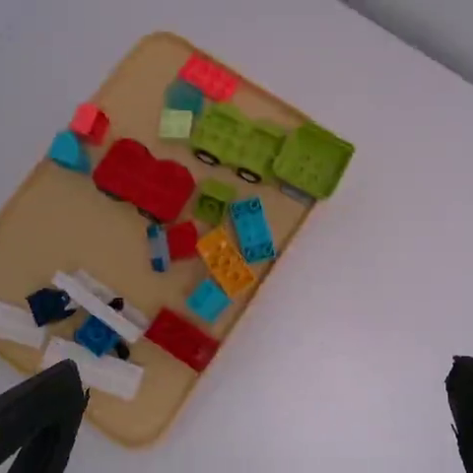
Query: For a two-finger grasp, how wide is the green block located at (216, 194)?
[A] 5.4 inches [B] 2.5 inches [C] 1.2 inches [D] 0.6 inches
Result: C
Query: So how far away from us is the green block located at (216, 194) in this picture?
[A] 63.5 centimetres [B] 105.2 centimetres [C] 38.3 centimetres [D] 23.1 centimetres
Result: C
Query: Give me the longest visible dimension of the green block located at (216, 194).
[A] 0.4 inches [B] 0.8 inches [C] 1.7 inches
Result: C
